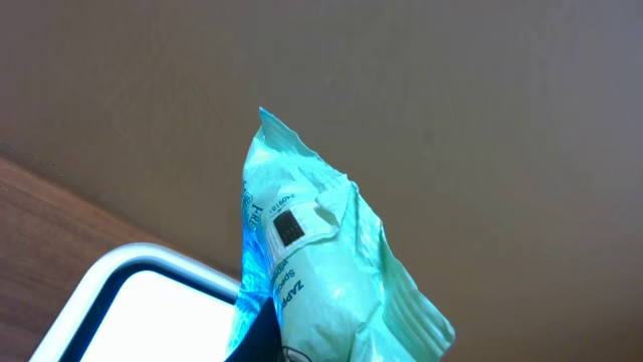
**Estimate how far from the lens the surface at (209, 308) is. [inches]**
6 inches

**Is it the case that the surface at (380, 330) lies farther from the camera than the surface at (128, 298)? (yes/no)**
no

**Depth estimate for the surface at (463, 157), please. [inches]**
10 inches

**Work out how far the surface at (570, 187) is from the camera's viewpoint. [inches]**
11 inches

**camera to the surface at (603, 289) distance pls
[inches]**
14 inches

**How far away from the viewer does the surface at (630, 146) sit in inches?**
10 inches

